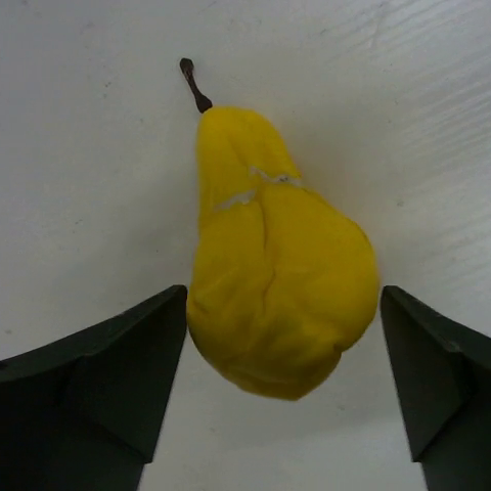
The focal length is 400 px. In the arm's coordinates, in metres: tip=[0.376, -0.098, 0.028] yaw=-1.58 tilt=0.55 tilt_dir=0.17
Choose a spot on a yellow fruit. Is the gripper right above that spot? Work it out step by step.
Yellow fruit: pixel (284, 294)
Going straight down, the gripper lands at: (283, 295)
Offset right in the picture ≈ 0.005 m
Offset up in the picture ≈ 0.018 m
Picture right, in the arm's axes = (cos(yaw), sin(yaw)) = (cos(-1.58), sin(-1.58)) = (-0.009, -1.000)
Picture up, in the arm's axes = (-sin(yaw), cos(yaw)) = (1.000, -0.009)
Move = offset right · picture right + offset up · picture up = 0.005 · (-0.009, -1.000) + 0.018 · (1.000, -0.009) = (0.018, -0.005) m
Goal = tip + move = (0.376, -0.098) + (0.018, -0.005) = (0.394, -0.103) m
Length of the move = √(0.018² + (-0.005)²) = 0.019 m
Lined up (within 0.02 m)? 0.019 < 0.02, so yes
